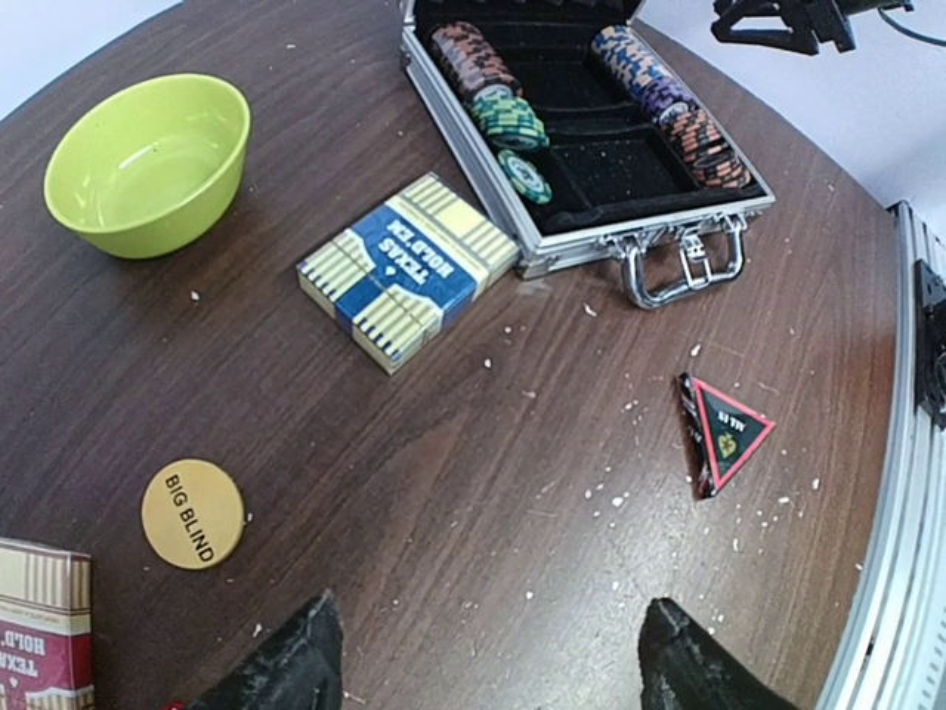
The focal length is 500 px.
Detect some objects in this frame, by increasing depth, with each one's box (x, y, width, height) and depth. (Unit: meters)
1. yellow round dealer button: [142, 460, 102, 109], 0.180 m
2. green bowl: [44, 74, 207, 185], 0.225 m
3. green poker chip: [498, 149, 55, 55], 0.265 m
4. silver poker chip case: [401, 0, 374, 309], 0.279 m
5. brown poker chip: [704, 166, 48, 23], 0.290 m
6. brown poker chip: [670, 124, 53, 21], 0.297 m
7. brown poker chip: [681, 142, 48, 22], 0.297 m

